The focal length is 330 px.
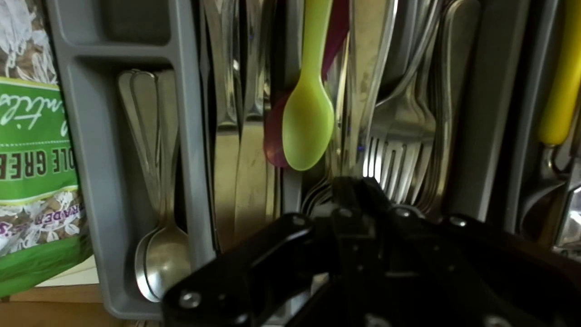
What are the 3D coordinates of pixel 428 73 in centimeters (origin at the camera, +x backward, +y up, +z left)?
(-21.0, 5.8, -8.5)

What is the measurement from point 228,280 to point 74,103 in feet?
0.549

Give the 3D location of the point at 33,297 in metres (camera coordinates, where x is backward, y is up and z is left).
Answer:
(-0.290, -0.116, 0.225)

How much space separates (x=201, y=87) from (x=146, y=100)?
0.144 ft

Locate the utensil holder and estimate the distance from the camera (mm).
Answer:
(190, 136), 204 mm

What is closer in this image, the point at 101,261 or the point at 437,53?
the point at 437,53

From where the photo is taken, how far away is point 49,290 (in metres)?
0.289

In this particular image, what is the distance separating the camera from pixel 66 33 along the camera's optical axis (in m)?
0.185

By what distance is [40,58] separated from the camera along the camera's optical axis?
0.589ft

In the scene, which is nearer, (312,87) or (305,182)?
(312,87)

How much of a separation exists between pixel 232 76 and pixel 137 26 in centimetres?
7.4

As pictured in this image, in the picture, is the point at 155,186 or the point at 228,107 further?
the point at 155,186

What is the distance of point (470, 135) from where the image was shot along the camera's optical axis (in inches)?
8.31

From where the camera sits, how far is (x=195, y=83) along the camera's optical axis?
20.4 cm

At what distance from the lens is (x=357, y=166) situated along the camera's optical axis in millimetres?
165

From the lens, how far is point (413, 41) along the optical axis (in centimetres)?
18.7

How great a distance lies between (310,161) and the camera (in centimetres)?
21.1

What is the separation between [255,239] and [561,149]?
0.672 feet
